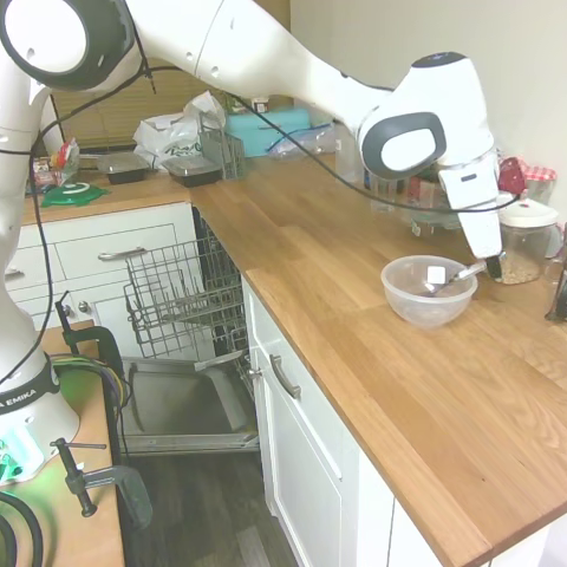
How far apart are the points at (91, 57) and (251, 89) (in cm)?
17.0
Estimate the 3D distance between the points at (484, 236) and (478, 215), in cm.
3.1
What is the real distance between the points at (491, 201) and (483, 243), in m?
0.057
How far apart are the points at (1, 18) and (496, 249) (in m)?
0.598
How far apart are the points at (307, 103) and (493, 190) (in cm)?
28.9
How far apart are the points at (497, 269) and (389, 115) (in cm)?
32.1
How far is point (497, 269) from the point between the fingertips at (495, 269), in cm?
1.2
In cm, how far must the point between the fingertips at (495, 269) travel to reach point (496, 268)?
1.4
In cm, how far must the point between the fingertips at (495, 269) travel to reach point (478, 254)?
14.6
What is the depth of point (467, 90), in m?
0.565
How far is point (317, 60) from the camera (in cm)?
63.1
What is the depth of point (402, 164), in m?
0.595
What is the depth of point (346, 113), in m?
0.679
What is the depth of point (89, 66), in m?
0.459
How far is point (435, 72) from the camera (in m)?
0.555
